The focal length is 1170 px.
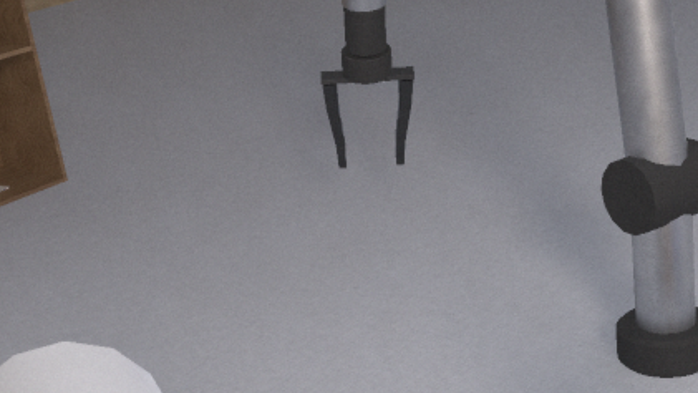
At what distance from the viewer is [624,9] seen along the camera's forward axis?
0.936m

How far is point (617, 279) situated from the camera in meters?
1.209

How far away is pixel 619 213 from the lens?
988mm

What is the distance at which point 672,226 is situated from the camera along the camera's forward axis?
97.3cm

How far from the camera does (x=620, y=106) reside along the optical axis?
0.970 m

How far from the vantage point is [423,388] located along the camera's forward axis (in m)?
1.045

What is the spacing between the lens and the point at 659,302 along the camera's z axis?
998mm

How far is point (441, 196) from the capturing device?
1.527 metres

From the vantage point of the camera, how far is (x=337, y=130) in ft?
4.590
